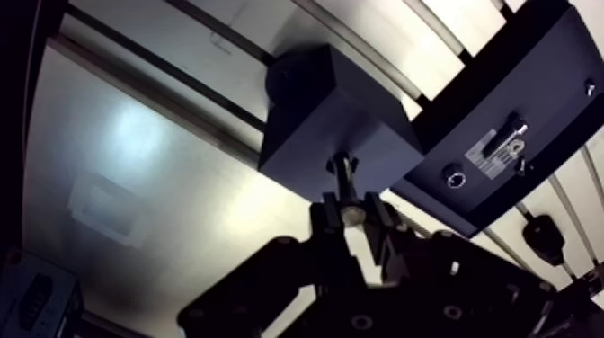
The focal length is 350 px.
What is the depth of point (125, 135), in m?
0.268
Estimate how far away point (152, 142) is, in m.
0.272
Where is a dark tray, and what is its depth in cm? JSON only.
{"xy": [539, 71], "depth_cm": 21.5}
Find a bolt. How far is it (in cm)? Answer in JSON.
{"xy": [341, 177], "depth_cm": 18.8}
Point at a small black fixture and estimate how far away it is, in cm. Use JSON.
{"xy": [542, 240], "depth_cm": 33.1}
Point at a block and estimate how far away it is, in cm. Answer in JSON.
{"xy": [333, 117], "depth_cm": 18.6}
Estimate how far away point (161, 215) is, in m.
0.331
